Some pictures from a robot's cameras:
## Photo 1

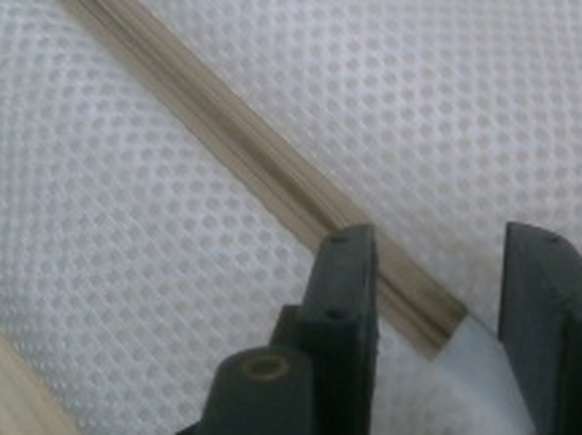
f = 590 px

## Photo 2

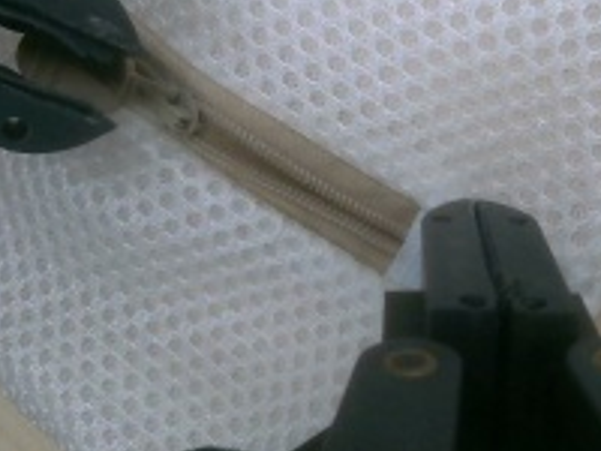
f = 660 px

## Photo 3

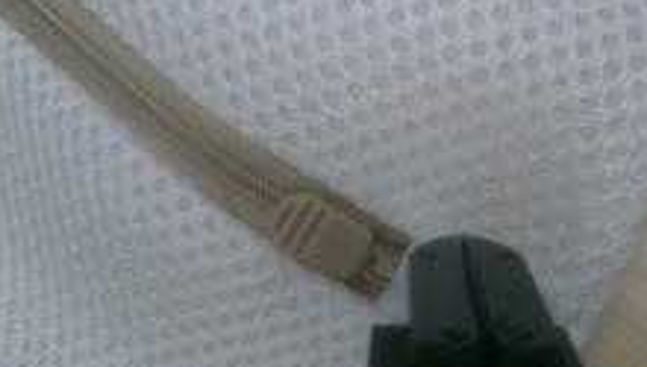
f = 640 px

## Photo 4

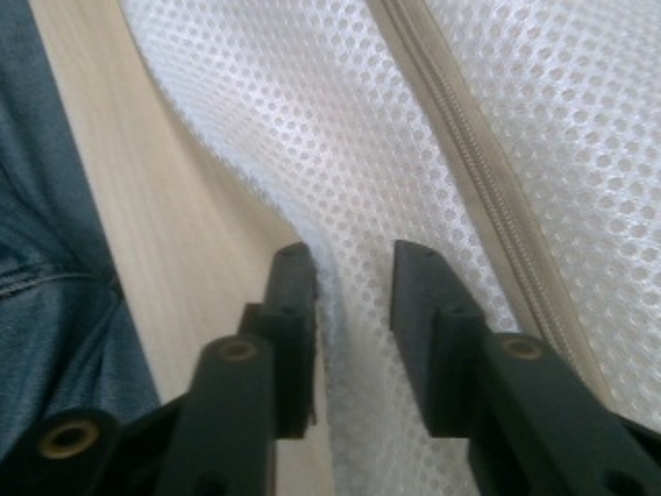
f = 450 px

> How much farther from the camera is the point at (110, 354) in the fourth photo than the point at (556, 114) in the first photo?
7 centimetres
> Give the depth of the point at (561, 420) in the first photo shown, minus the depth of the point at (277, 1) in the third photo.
-5 centimetres
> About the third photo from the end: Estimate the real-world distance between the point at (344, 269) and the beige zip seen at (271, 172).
2 centimetres
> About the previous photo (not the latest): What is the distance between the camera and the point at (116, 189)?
12 centimetres
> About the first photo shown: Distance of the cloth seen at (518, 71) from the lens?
13 centimetres
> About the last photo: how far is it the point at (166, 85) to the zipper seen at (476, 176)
8 centimetres
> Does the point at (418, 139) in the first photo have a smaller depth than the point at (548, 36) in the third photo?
Nope
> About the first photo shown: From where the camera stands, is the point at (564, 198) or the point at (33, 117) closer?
The point at (564, 198)
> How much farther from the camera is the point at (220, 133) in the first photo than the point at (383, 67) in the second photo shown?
4 centimetres
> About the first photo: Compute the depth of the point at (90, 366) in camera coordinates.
14 centimetres
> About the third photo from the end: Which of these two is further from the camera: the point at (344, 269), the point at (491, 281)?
The point at (344, 269)
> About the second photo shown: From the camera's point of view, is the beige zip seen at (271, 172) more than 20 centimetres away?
Nope
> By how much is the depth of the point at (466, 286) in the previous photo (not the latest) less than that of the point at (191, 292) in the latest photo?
3 centimetres
